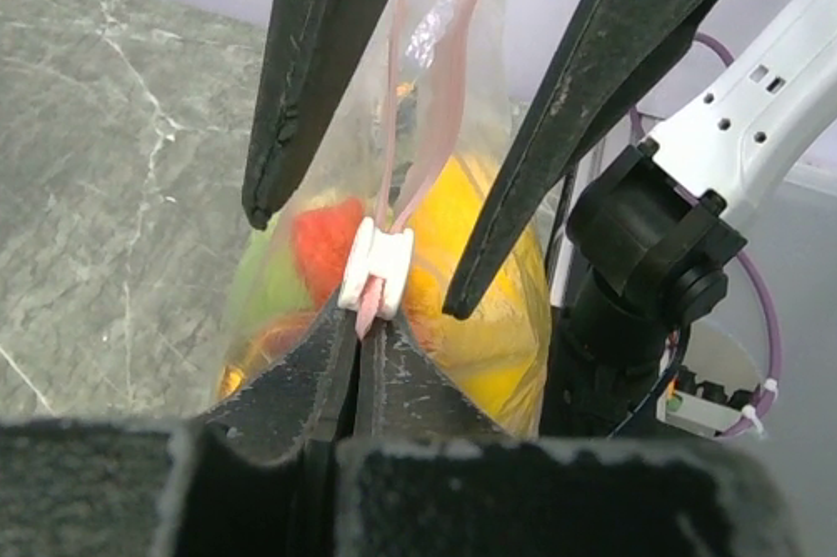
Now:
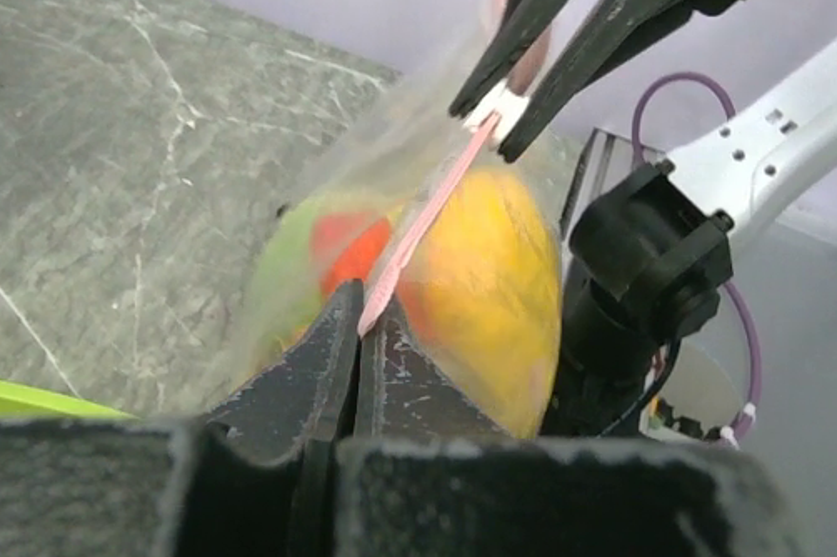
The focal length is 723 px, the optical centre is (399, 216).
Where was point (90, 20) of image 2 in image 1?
[60, 38]
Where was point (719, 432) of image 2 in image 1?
[742, 405]
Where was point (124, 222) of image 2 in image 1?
[108, 248]
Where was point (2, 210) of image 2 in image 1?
out of view
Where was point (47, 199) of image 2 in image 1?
[28, 232]
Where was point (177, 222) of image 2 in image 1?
[163, 243]
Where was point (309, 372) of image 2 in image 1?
on the gripper
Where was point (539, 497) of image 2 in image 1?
on the gripper
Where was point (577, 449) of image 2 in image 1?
on the gripper
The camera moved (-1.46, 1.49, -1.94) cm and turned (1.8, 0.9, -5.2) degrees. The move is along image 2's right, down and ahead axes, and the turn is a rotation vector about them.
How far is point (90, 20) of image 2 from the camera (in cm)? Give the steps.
In image 1: (60, 38)
Lens distortion: small
With the camera's turn undone = (60, 38) rotated by (-1.8, -0.9, 5.2) degrees = (65, 30)
Shift in x = 65 - 90 = -25 px
Pixels from centre = 65 - 399 = -334 px
Depth = (focal length × move right - pixels from centre × move ahead) / shift = (723 × (-1.46) - (-334) × (-1.94)) / (-25) = (-1055.58 - 647.96) / (-25) = -1703.54 / (-25) = 68.1 cm
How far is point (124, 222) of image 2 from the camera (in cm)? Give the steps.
In image 1: (108, 248)
Lens distortion: small
With the camera's turn undone = (108, 248) rotated by (-1.8, -0.9, 5.2) degrees = (92, 244)
Shift in x = 92 - 124 = -32 px
Pixels from centre = 92 - 399 = -307 px
Depth = (focal length × move right - pixels from centre × move ahead) / shift = (723 × (-1.46) - (-307) × (-1.94)) / (-32) = (-1055.58 - 595.58) / (-32) = -1651.16 / (-32) = 51.6 cm
